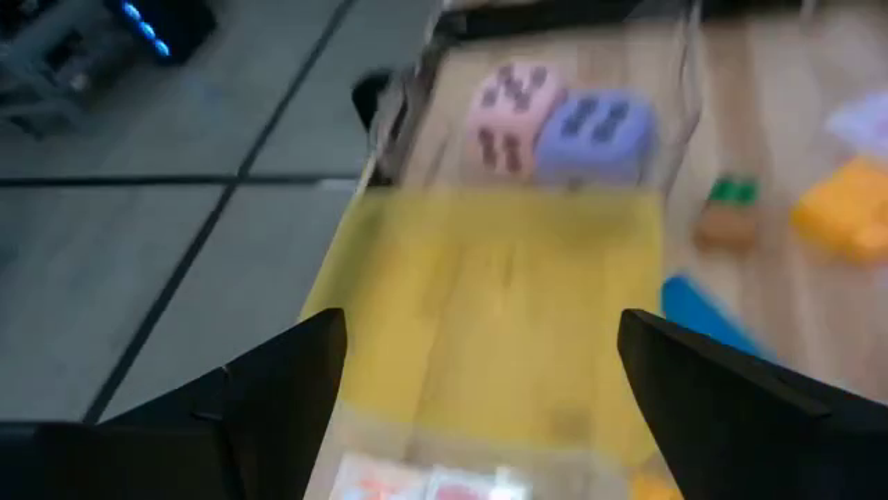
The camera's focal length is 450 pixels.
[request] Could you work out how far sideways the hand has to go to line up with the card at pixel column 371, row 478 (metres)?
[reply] Left by 0.062 metres
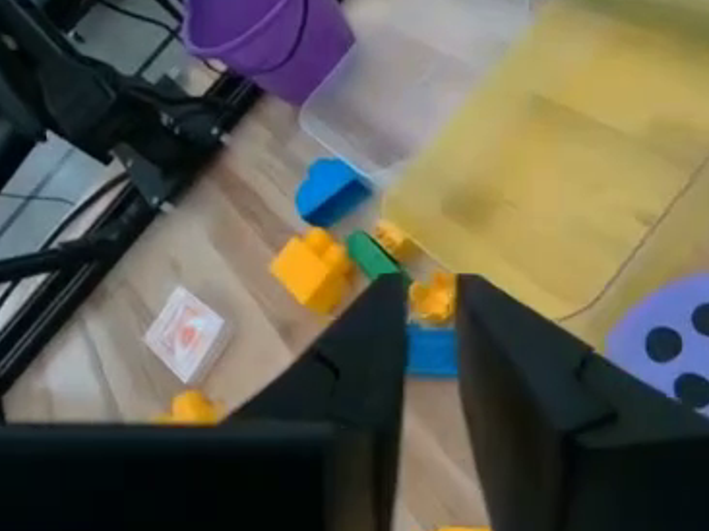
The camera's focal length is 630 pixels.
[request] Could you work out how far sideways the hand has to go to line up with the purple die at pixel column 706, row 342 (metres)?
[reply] Right by 0.149 metres
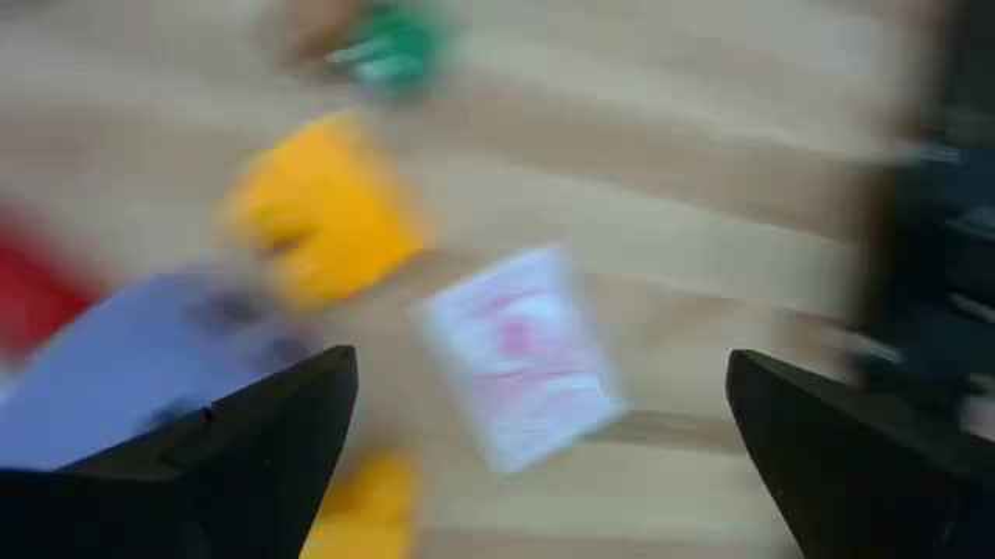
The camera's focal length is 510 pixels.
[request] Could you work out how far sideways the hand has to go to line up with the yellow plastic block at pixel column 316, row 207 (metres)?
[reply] Left by 0.081 metres
